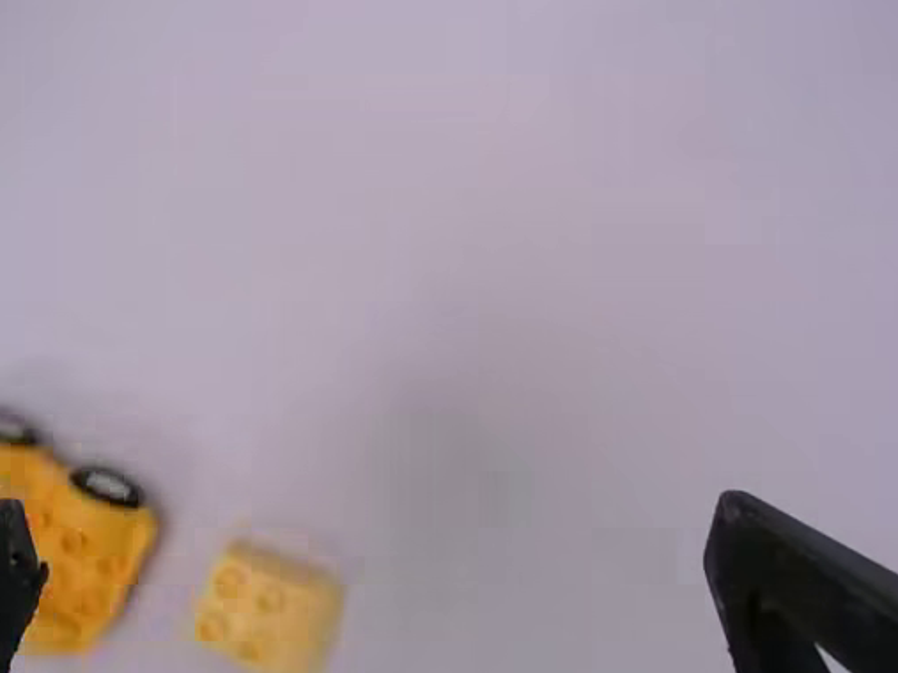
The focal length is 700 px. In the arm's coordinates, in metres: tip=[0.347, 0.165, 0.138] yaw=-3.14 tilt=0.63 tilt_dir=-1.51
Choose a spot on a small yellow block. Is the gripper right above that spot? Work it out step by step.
Small yellow block: at (268, 610)
Going straight down, the gripper lands at: (394, 453)
Gap right in the picture ~ -0.044 m
Gap up in the picture ~ -0.052 m
Picture right, in the arm's axes = (cos(yaw), sin(yaw)) = (cos(-3.14), sin(-3.14)) = (-1.000, -0.002)
Picture up, in the arm's axes = (-sin(yaw), cos(yaw)) = (0.002, -1.000)
Move = gap right * picture right + gap up * picture up = -0.044 * (-1.000, -0.002) + (-0.052) * (0.002, -1.000) = (0.044, 0.052) m
Target = tip + move = (0.347, 0.165) + (0.044, 0.052) = (0.391, 0.217) m
Distance to move = sqrt(0.044**2 + 0.052**2) = 0.068 m
Lined up (within 0.02 m)? 0.068 >= 0.02, so no
